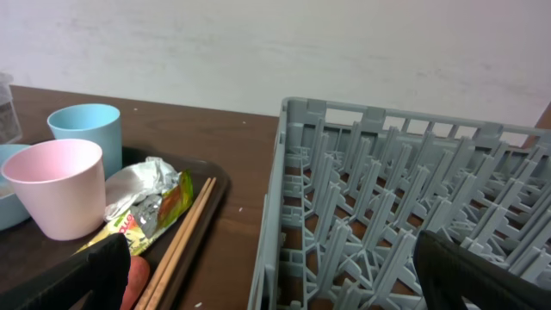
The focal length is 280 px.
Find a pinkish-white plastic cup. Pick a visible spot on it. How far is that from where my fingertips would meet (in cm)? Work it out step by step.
Where the fingertips would meet: pixel (272, 256), depth ≈ 9.5 cm
Pinkish-white plastic cup: pixel (43, 183), depth ≈ 23.5 cm
Ahead = object depth − fingertip depth = 23.5 − 9.5 = 14.0 cm
Right of the fingertips ≈ -19.5 cm
Down from the fingertips ≈ -0.9 cm
Total distance = √(ahead² + right² + down²) = √(14.0² + (-19.5)² + (-0.9)²) = 24.0 cm
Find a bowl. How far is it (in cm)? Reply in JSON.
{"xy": [14, 214], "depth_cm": 27.5}
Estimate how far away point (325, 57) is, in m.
0.548
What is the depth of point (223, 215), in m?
0.340
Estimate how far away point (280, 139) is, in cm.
30.8
